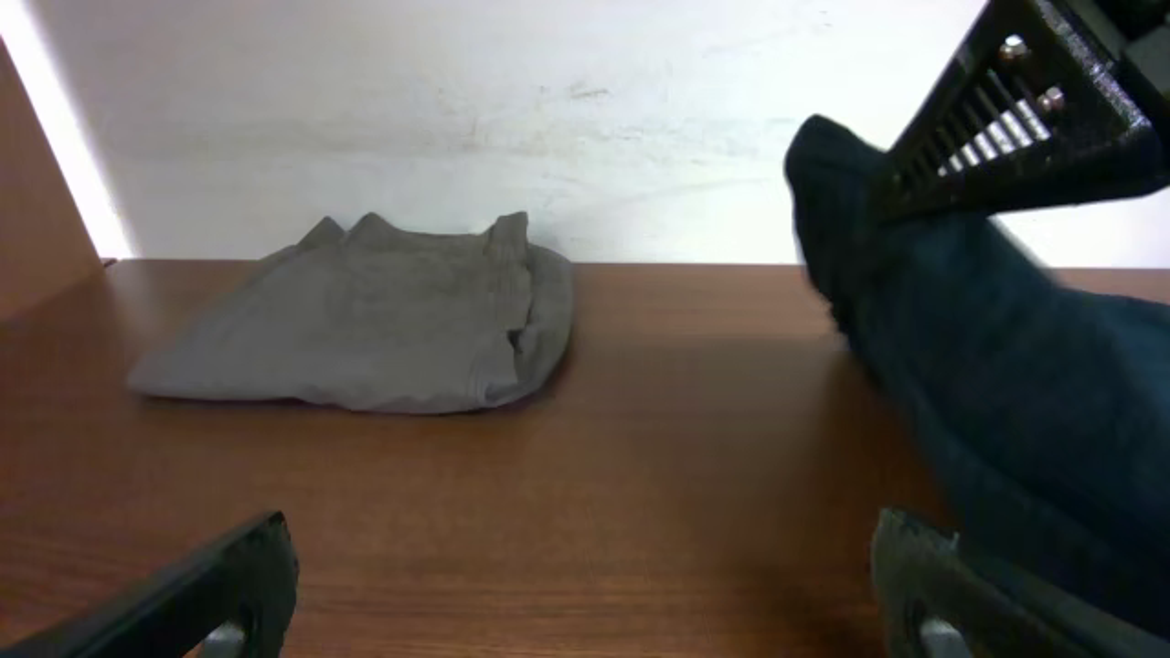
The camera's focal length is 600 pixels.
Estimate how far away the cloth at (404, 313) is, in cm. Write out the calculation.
Real span ≈ 30.4 cm
Edge pixels: (203, 313), (571, 313)
Span in pixels = 571 - 203 = 368 px
Depth = focal length × real span / span in pixels = 600 × 30.4 / 368 = 49.6 cm
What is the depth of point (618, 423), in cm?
39.6
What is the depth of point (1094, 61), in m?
0.167
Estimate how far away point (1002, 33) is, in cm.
18.4
